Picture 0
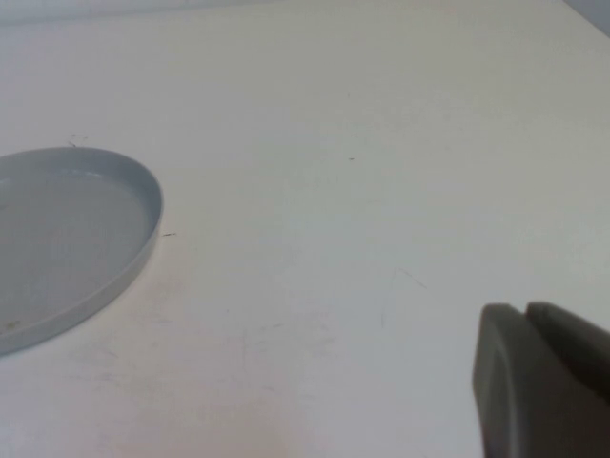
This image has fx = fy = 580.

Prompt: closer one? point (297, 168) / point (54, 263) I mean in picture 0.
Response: point (54, 263)

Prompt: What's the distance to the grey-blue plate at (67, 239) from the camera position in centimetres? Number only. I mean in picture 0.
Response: 37.2

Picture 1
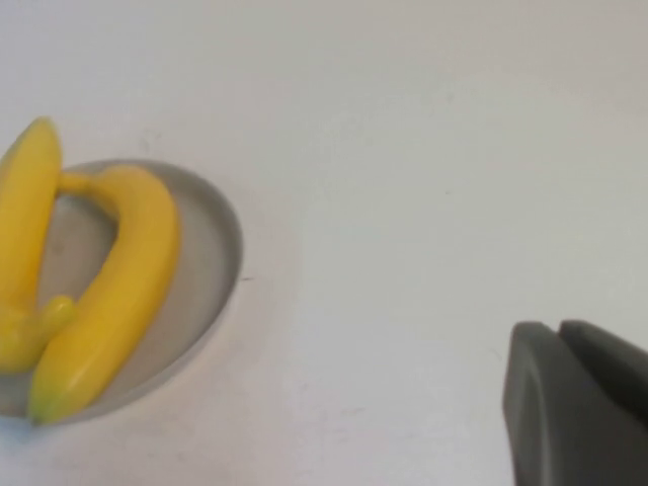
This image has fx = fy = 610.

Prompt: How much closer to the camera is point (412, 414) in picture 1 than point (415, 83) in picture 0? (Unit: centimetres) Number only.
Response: 23.2

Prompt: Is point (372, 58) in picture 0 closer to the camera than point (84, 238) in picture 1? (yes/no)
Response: no

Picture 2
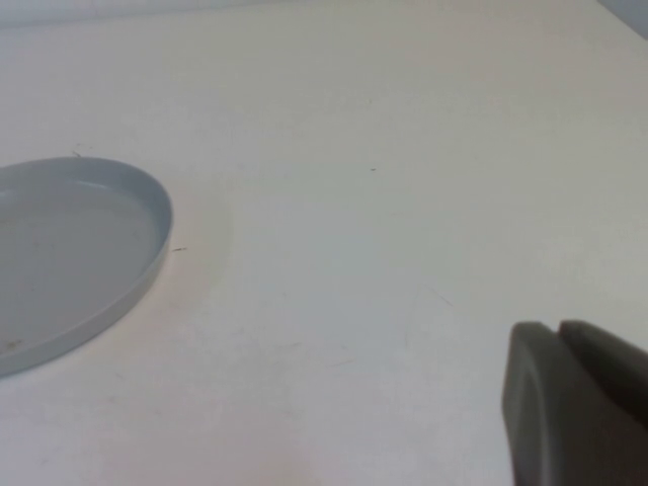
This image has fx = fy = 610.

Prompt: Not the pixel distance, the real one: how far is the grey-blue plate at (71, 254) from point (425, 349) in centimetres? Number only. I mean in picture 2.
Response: 21.9

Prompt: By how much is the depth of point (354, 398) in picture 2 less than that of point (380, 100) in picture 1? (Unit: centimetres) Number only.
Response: 20.3

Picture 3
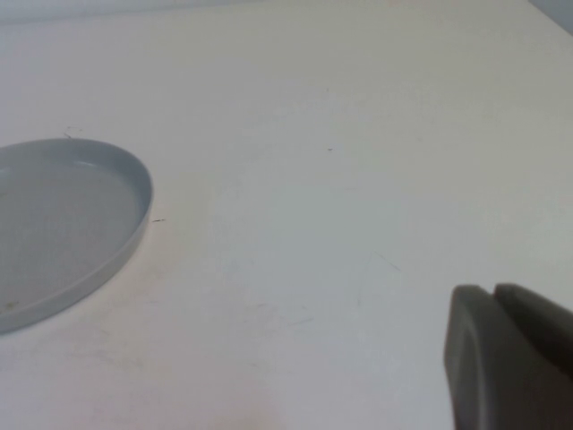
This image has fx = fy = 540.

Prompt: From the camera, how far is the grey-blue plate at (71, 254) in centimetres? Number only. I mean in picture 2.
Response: 37.2

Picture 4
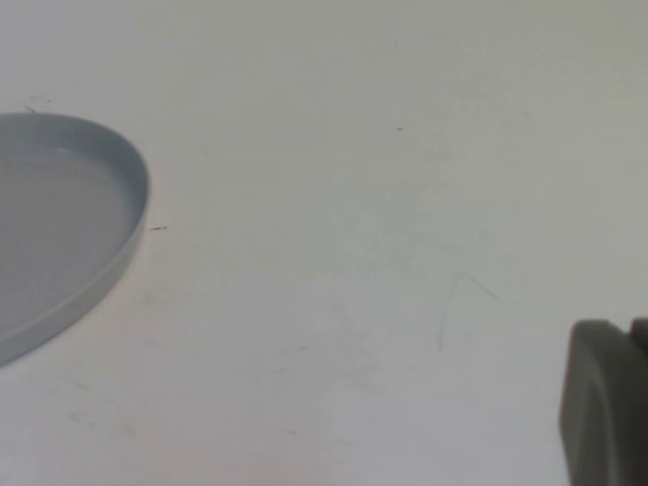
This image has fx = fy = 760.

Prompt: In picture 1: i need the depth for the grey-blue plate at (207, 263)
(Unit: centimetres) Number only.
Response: 37.8

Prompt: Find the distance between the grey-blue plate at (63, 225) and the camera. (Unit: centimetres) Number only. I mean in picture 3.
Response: 37.3

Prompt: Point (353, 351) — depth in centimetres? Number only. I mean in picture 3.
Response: 28.0

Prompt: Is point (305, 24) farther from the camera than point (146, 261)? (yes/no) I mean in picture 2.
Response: yes

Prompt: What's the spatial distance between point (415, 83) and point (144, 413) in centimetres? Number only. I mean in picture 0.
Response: 39.7

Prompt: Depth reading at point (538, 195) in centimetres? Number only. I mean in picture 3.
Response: 37.7

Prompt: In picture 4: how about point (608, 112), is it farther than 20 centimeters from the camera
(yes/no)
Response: yes

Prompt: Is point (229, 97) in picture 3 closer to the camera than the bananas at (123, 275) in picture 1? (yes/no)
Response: no

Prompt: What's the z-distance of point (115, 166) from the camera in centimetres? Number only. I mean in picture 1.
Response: 40.7

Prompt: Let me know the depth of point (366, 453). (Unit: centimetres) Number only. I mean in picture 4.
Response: 26.8

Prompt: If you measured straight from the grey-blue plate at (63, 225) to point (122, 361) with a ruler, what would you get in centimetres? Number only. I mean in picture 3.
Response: 13.3

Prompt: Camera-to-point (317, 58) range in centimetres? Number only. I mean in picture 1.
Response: 52.7

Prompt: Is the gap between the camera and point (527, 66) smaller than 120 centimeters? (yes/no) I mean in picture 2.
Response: yes

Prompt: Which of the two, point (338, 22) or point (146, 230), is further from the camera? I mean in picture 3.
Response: point (338, 22)

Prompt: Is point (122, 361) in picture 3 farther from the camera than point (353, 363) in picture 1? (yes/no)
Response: no

